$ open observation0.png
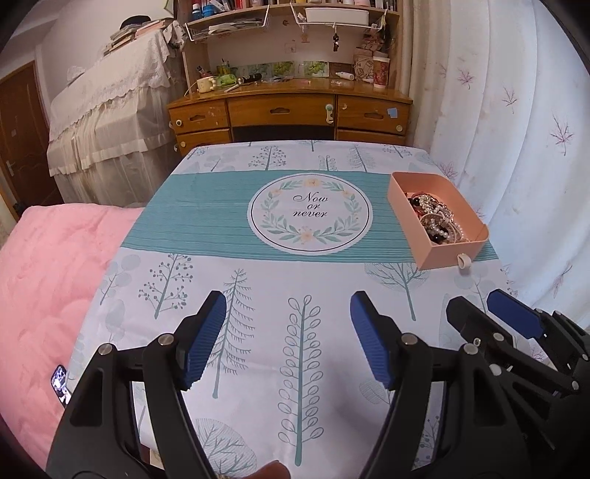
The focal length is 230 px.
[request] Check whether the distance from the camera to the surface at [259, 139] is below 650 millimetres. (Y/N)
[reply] N
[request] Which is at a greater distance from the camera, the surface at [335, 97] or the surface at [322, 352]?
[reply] It's the surface at [335, 97].
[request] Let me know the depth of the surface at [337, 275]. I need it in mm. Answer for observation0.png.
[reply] 274 millimetres.
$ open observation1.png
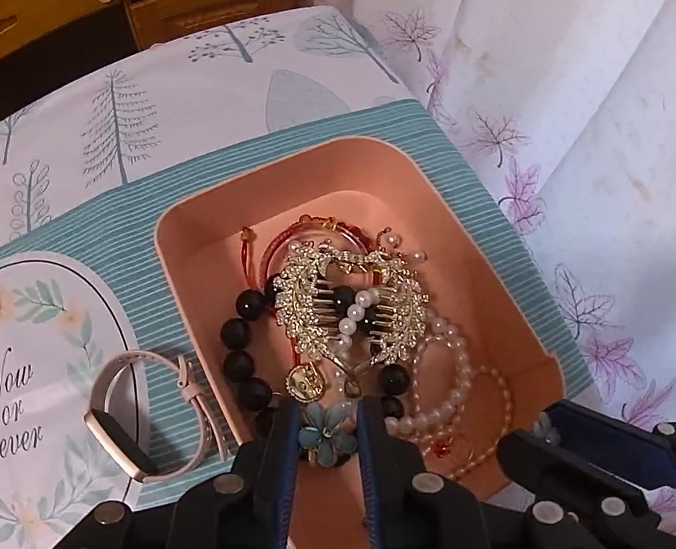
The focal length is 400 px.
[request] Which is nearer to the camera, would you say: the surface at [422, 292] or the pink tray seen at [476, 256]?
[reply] Looks like the pink tray seen at [476, 256].
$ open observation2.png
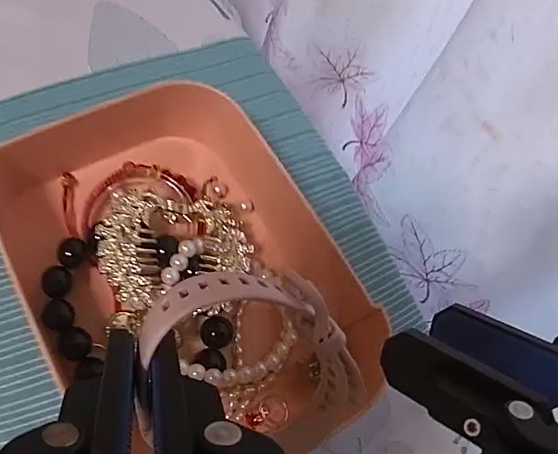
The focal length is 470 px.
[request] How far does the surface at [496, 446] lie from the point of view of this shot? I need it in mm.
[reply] It's roughly 95 millimetres from the lens.
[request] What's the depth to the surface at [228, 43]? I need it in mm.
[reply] Around 304 millimetres.
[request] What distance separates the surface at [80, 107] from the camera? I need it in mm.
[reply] About 249 millimetres from the camera.
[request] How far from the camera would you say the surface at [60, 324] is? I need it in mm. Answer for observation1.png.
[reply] It's about 189 millimetres away.
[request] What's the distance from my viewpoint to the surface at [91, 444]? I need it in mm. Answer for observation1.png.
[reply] Around 164 millimetres.
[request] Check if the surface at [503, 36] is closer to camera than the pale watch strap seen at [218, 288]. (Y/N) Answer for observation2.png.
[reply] N
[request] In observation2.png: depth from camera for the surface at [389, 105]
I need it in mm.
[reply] 444 millimetres or so.
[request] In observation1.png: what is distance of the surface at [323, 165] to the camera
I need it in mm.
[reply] It's about 206 millimetres away.
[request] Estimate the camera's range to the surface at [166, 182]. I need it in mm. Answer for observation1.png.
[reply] 232 millimetres or so.
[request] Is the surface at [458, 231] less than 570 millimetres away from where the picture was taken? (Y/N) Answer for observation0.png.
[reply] Y
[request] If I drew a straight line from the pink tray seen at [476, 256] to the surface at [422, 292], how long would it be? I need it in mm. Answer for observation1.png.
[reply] About 44 millimetres apart.
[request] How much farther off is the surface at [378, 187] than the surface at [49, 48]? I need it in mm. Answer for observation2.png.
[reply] The surface at [378, 187] sits 154 millimetres further back.
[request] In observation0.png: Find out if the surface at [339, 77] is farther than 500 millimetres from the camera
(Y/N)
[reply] Y
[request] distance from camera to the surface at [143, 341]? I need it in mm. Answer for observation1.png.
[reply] 190 millimetres or so.
